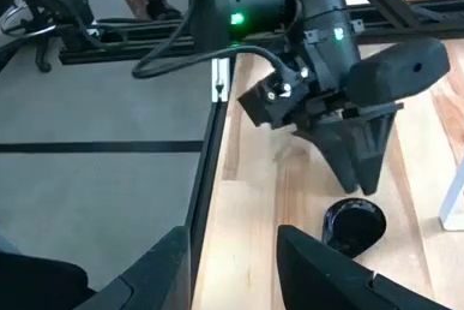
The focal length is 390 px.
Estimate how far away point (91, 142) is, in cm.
173.7
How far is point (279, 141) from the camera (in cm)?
42.3
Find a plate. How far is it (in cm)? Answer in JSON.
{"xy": [354, 224], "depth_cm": 32.5}
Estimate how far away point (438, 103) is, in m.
0.419
